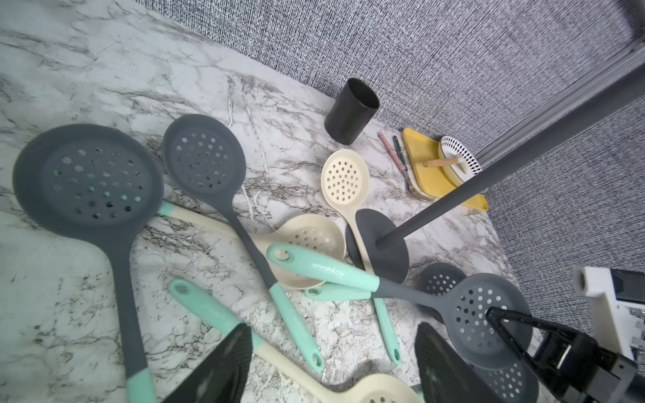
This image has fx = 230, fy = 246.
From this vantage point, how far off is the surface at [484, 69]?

The camera is 55.7 centimetres from the surface at [484, 69].

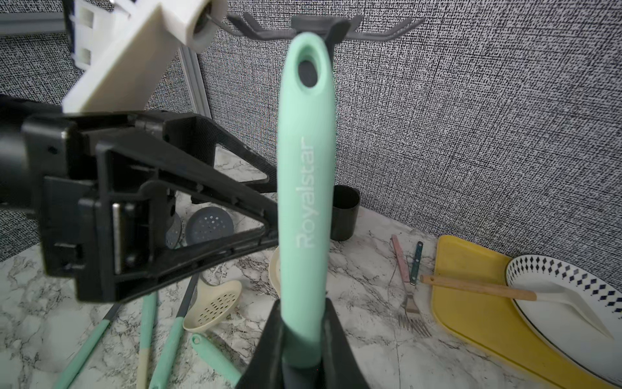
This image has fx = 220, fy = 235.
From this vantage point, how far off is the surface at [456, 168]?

The camera is 46.8 centimetres from the surface at [456, 168].

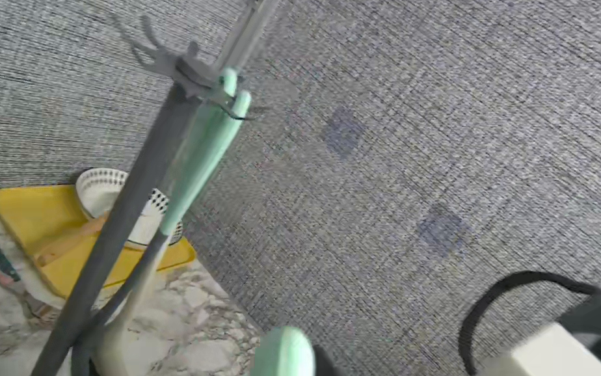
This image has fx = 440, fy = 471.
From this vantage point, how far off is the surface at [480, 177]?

The camera is 69.1 centimetres from the surface at [480, 177].

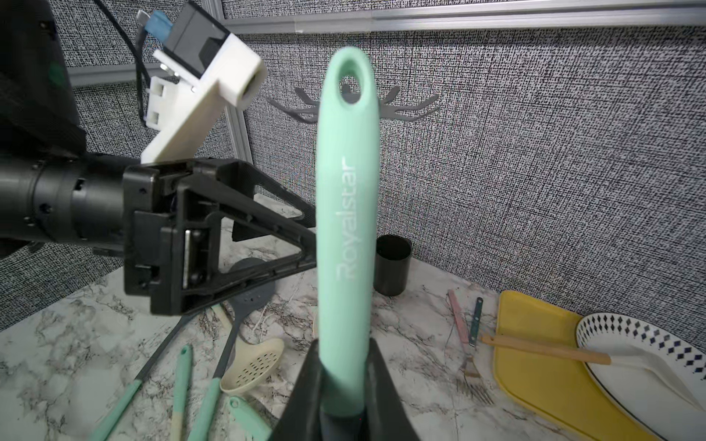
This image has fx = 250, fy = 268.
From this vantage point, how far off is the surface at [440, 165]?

The camera is 54.0 centimetres from the surface at [440, 165].

